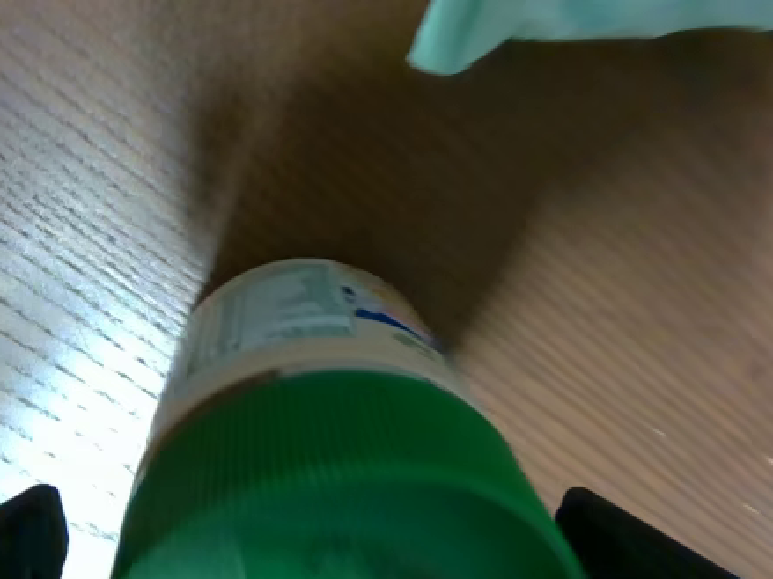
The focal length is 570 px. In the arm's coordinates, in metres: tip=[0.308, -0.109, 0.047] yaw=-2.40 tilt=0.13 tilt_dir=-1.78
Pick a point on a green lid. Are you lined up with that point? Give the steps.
Green lid: pixel (338, 513)
Where the gripper would land: (276, 361)
Offset right in the picture ~ 0.002 m
Offset up in the picture ~ 0.021 m (as if seen from straight overhead; perspective puts the point's pixel below the landing spot)
Picture right, in the arm's axes = (cos(yaw), sin(yaw)) = (cos(-2.40), sin(-2.40)) = (-0.737, -0.675)
Picture up, in the arm's axes = (-sin(yaw), cos(yaw)) = (0.675, -0.737)
Move = offset right * picture right + offset up * picture up = 0.002 * (-0.737, -0.675) + 0.021 * (0.675, -0.737) = (0.013, -0.017) m
Target = tip + move = (0.308, -0.109) + (0.013, -0.017) = (0.321, -0.126) m
Length of the move = sqrt(0.013**2 + (-0.017)**2) = 0.021 m
Lined up (within 0.02 m)? 0.021 >= 0.02, so no
